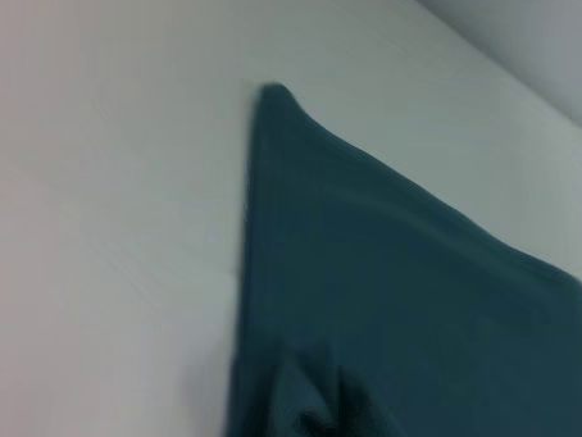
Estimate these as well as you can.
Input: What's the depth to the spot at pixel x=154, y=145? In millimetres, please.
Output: 385 mm.
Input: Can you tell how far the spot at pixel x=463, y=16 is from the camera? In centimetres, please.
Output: 85.4 cm.
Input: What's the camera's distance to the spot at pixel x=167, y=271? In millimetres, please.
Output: 331 mm.
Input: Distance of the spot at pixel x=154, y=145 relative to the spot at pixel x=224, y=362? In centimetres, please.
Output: 12.2 cm.
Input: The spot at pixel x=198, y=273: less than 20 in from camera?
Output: Yes.
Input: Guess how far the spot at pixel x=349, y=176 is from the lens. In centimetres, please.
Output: 47.8 cm.
